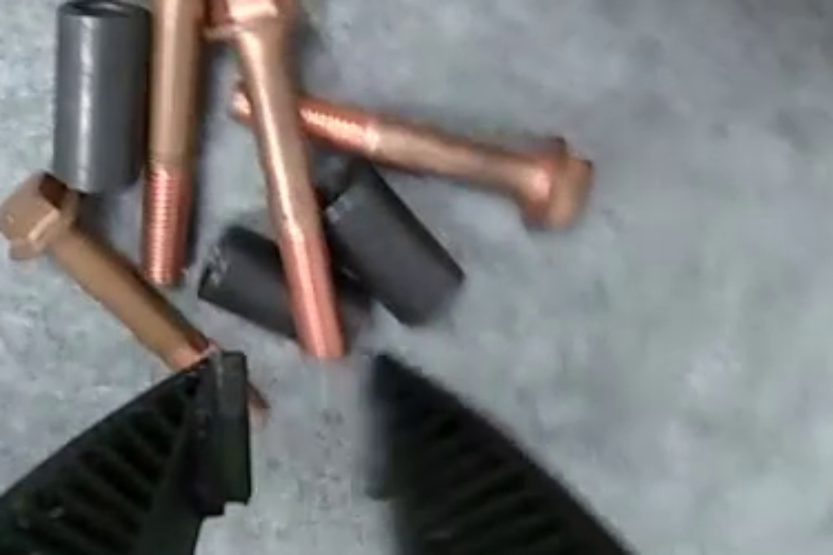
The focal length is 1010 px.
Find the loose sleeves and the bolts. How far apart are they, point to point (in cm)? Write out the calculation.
Loose sleeves: at (98, 96), depth ≈ 18.7 cm
Bolts: at (287, 165), depth ≈ 19.4 cm
Difference across the image ≈ 3.7 cm
Depth difference = 19.4 − 18.7 = 0.7 cm
Total distance = √(difference across the image² + depth difference²) = √(3.7² + 0.7²) = 3.8 cm
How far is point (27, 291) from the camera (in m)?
0.218
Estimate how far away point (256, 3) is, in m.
0.182
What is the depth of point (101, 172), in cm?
19.4
